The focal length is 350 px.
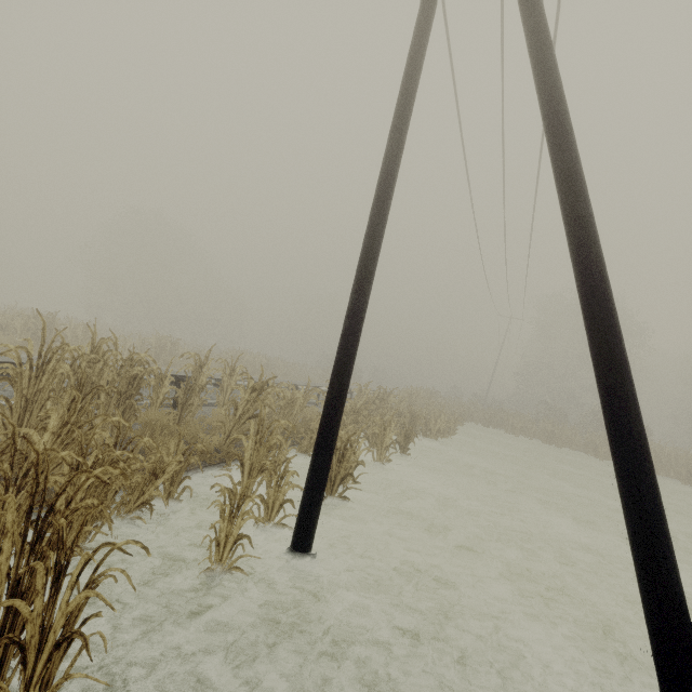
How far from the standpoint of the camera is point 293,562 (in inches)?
173

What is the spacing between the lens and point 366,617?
13.5ft

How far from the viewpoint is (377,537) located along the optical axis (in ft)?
20.5

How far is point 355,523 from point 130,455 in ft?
14.5

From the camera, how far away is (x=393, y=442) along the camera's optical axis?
9984mm

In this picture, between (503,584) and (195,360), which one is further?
(195,360)

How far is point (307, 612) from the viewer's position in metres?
3.97

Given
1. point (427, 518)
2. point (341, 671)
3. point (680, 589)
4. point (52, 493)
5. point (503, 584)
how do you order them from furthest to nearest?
point (427, 518)
point (503, 584)
point (52, 493)
point (341, 671)
point (680, 589)

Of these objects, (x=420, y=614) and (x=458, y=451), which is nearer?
(x=420, y=614)

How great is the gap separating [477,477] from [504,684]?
9911 millimetres

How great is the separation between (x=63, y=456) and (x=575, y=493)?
53.9 ft

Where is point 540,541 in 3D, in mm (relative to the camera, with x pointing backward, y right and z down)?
(-8000, 4488, 4512)

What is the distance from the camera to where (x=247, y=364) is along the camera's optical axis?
26250 millimetres

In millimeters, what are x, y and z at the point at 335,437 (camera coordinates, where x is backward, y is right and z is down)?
(-4520, -134, 1193)

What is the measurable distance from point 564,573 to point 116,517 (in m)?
7.70

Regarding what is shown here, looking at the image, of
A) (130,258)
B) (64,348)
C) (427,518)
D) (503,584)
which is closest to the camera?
(64,348)

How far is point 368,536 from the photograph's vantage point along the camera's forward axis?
20.4 feet

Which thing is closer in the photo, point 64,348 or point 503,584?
point 64,348

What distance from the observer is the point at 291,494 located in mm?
7336

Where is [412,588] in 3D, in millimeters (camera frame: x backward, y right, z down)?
(-4926, 947, 3456)

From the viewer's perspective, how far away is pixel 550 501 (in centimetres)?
1173
